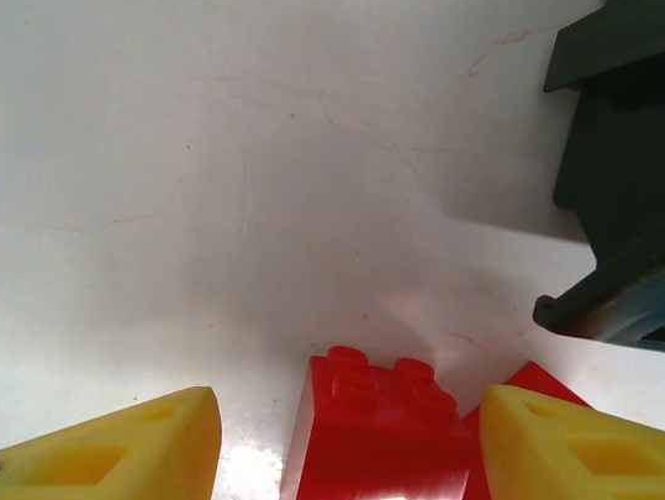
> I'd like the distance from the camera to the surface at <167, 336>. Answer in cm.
11.6 centimeters
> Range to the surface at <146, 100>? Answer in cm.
10.7 centimeters
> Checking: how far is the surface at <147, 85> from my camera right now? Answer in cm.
10.7 centimeters
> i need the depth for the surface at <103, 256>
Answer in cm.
11.2 centimeters
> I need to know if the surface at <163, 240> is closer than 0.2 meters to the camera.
yep
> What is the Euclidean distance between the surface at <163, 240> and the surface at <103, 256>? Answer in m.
0.014 meters
